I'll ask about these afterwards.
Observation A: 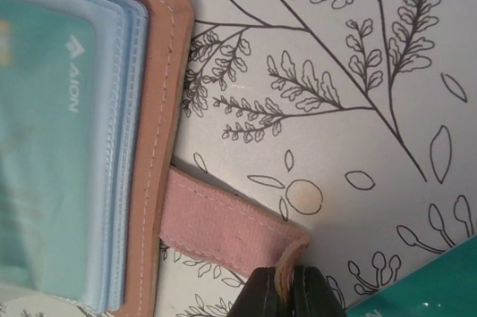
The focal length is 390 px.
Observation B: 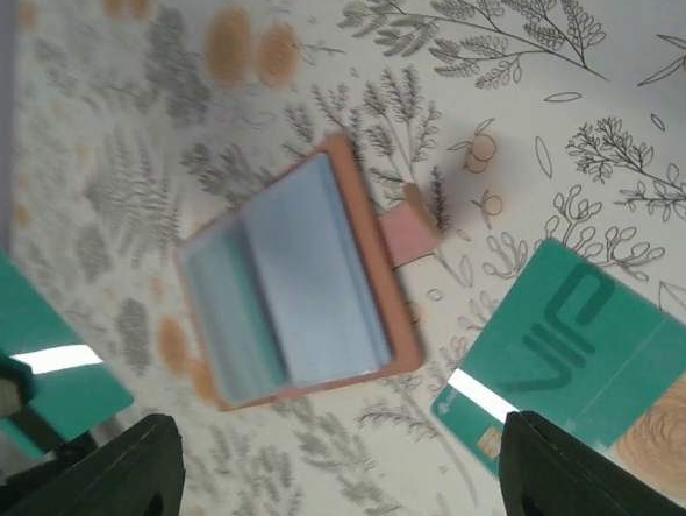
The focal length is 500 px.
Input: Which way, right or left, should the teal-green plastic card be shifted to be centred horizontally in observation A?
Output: right
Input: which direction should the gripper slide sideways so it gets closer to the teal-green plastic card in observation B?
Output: right
